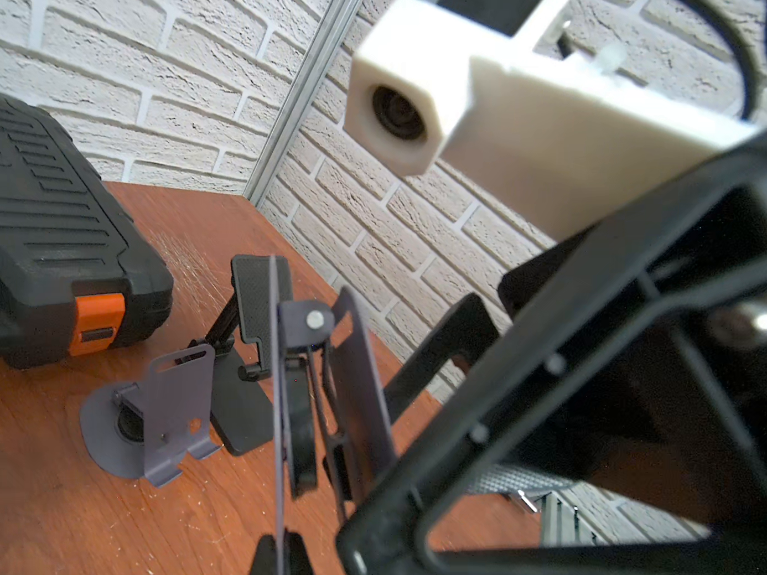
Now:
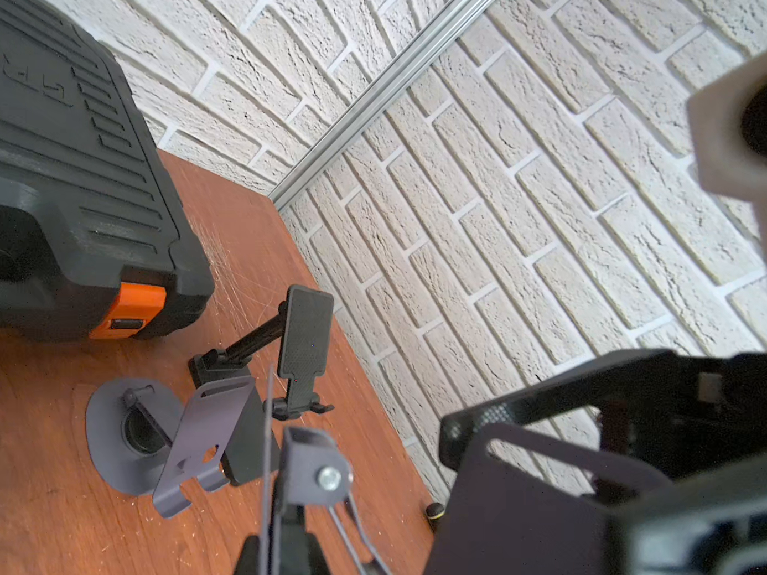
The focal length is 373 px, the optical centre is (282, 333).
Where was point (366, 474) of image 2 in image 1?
hidden
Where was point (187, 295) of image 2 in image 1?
[143, 294]
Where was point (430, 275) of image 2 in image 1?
[411, 216]
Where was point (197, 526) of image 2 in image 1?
[202, 495]
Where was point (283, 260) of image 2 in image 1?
[264, 248]
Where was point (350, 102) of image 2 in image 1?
[291, 78]
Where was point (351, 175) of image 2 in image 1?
[312, 147]
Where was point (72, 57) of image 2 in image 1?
[6, 125]
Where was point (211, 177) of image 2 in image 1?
[177, 193]
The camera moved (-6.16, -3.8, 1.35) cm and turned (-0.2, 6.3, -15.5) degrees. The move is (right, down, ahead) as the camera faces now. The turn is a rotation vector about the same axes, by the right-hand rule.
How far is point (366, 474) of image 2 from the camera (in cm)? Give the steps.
Same point in image 1: hidden, so can't triangulate
Estimated depth ≈ 47.1 cm
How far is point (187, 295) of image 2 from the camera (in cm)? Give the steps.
Same point in image 1: (143, 294)
Lens distortion: small
Corrected for the turn = (143, 294) rotated by (0.2, -6.3, 15.5) degrees = (111, 248)
Shift in x = 111 − 187 = -76 px
Pixels from centre = 111 − 282 = -171 px
Depth = (focal length × move right − pixels from centre × move ahead) ÷ shift = (373 × (-6.16) − (-171) × 1.35) ÷ (-76) = (-2297.68 − (-230.85)) ÷ (-76) = -2066.83 ÷ (-76) = 27.2 cm
